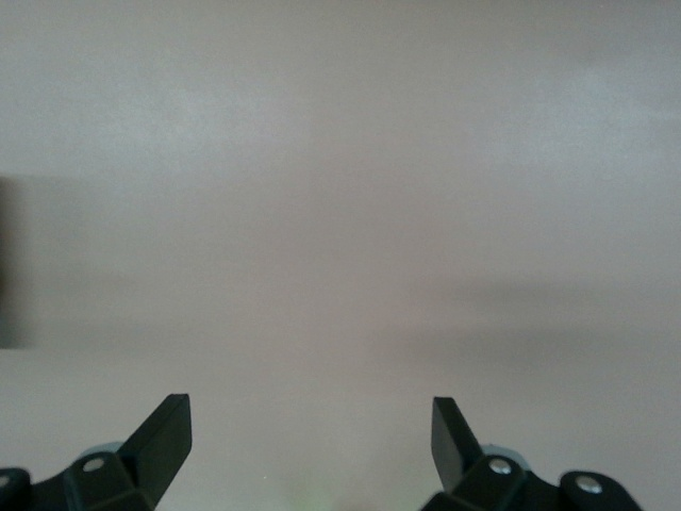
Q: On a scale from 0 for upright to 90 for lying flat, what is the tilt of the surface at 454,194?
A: Approx. 90 deg
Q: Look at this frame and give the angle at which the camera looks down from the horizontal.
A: Approx. 81 deg
